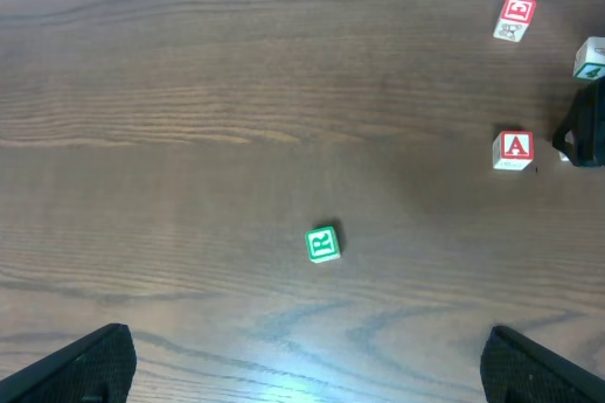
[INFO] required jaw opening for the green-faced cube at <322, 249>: 3.1 cm
